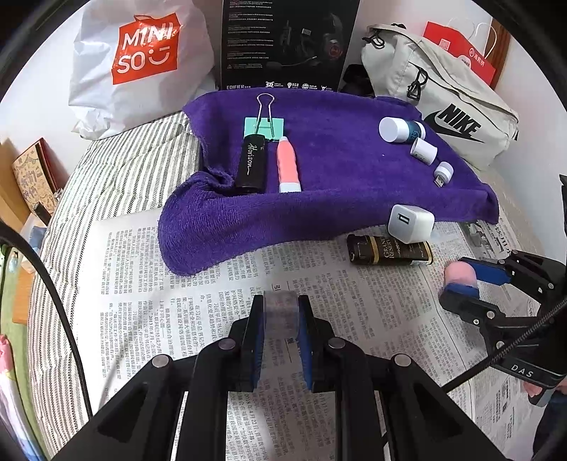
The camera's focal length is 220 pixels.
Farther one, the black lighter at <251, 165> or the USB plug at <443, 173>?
Looks like the USB plug.
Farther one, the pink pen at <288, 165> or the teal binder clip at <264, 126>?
Looks like the teal binder clip.
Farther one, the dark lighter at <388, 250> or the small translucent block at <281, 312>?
Looks like the dark lighter.
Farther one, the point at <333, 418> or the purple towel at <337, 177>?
Looks like the purple towel at <337, 177>.
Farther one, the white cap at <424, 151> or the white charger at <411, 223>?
Looks like the white cap.
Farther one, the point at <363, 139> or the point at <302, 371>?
Looks like the point at <363, 139>.
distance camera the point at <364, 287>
14.2 centimeters, roughly.
